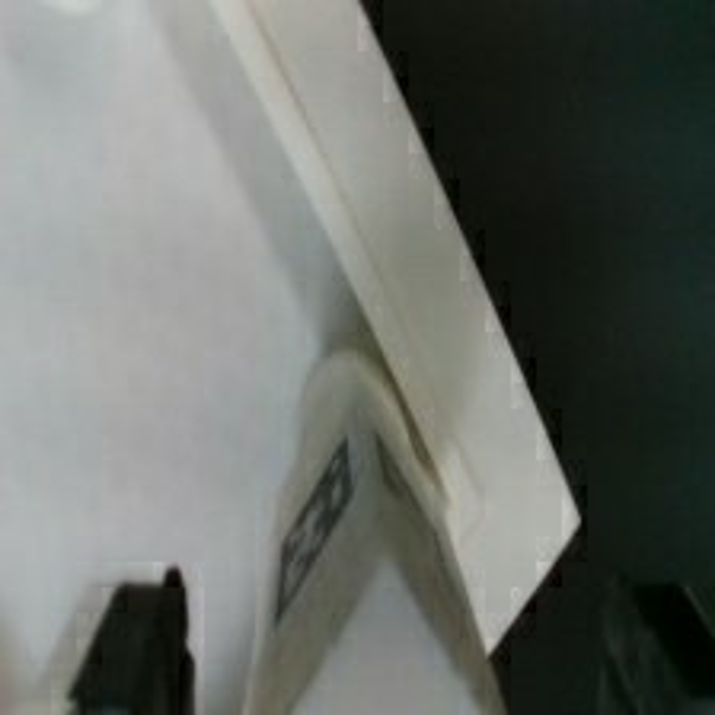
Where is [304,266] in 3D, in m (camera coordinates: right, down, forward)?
(-0.018, -0.015, 0.153)

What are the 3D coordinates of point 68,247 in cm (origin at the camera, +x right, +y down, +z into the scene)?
(-8.5, -1.7, 14.6)

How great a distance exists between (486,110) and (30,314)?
0.457 ft

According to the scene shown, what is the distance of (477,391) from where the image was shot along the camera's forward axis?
135mm

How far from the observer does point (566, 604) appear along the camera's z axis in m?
0.17

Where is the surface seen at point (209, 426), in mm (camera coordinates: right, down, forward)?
(-47, 13, 156)

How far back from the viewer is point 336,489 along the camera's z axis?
0.10 m

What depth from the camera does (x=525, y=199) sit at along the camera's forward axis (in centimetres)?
15.8

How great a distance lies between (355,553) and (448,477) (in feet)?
0.21

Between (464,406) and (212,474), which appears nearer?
(464,406)

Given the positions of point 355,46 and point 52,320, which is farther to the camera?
point 52,320

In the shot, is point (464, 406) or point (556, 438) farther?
point (556, 438)

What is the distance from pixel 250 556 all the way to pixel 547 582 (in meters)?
0.10

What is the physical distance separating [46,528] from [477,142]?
0.15m

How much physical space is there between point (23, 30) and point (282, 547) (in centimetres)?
11.1

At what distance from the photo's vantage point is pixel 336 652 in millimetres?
70

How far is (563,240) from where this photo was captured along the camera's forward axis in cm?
16.0

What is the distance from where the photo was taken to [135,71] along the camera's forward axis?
14.3 centimetres

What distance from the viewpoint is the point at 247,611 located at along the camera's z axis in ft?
0.54

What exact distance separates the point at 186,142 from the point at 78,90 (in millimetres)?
30

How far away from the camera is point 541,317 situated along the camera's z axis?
0.16m
